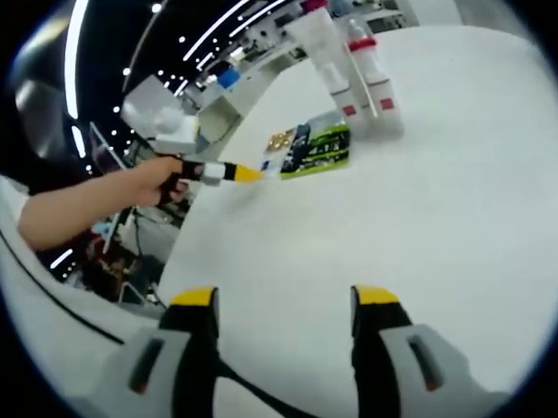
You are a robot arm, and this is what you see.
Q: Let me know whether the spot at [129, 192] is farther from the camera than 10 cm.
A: Yes.
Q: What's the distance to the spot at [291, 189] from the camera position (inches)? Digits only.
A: 10.7
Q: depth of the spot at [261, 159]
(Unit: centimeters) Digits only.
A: 38.1
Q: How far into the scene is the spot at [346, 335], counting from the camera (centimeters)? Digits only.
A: 12.8
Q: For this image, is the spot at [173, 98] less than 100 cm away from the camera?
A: No.
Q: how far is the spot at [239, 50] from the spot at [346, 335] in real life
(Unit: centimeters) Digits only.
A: 557.3
